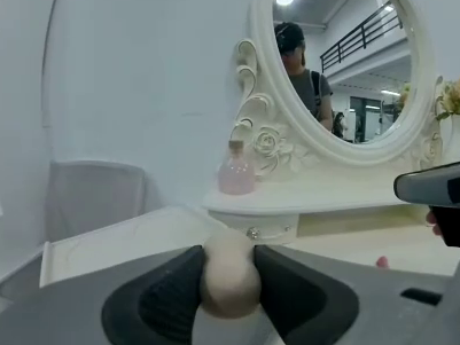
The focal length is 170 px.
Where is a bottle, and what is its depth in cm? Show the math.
Pixel: (236, 175)
Opposite edges: (220, 167), (252, 167)
Size in the image = 252 − 220 = 32 px
True size ≈ 6.5 cm
Depth = focal length × true size / size in the image = 170 × 6.5 / 32 = 34.5 cm
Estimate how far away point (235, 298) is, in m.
0.084
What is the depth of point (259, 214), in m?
0.281
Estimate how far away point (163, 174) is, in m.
0.466
